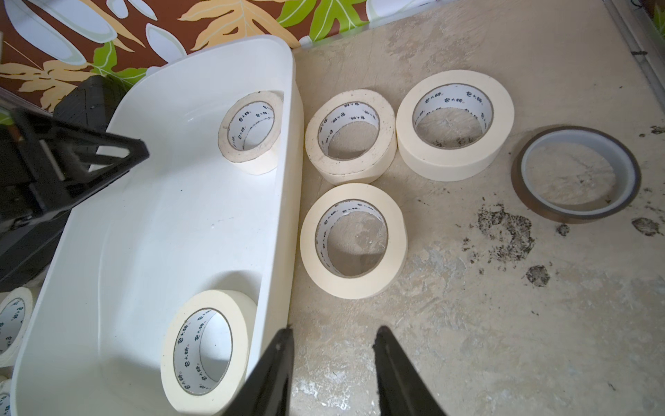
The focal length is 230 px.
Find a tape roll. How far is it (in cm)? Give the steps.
Location: (469, 91)
Edge pixels: (405, 96), (498, 151)
Apparent span = √((498 − 405)² + (151 − 96)²) = 108 px
Real span ≈ 11.6 cm
Distance from the camera = focal length × real span ÷ apparent span = 230 × 11.6 ÷ 108 = 24.7 cm
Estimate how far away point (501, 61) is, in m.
0.30
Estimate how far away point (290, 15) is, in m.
0.41
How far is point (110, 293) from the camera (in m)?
0.35
